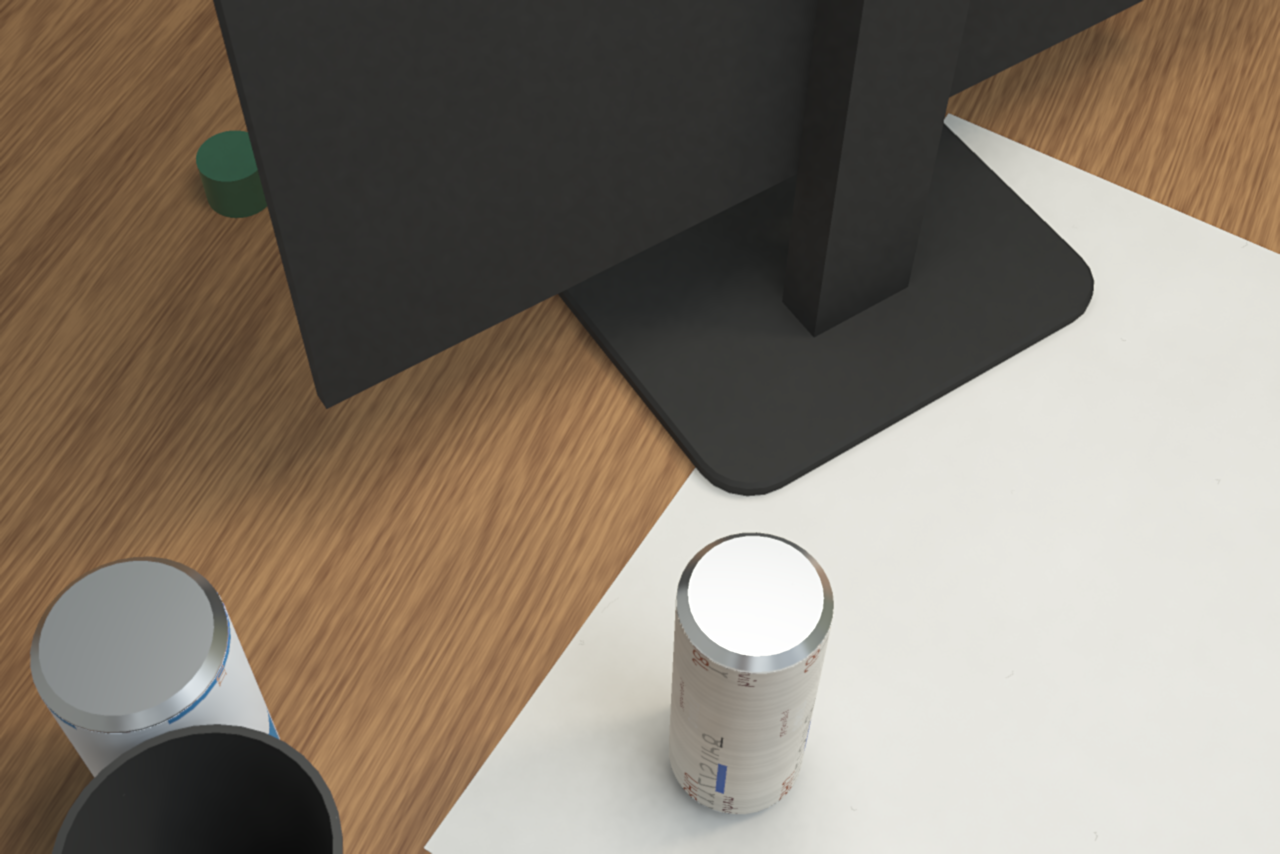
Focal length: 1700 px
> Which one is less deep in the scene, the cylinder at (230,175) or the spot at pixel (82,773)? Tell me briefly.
Looks like the spot at pixel (82,773).
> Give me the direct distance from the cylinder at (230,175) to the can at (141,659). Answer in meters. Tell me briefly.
~0.319 meters
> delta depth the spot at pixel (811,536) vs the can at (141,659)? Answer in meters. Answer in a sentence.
I'd say 0.168 meters.
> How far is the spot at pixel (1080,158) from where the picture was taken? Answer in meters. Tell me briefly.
Roughly 0.861 meters from the viewpoint.
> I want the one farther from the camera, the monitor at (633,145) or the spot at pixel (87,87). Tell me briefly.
The spot at pixel (87,87), by depth.
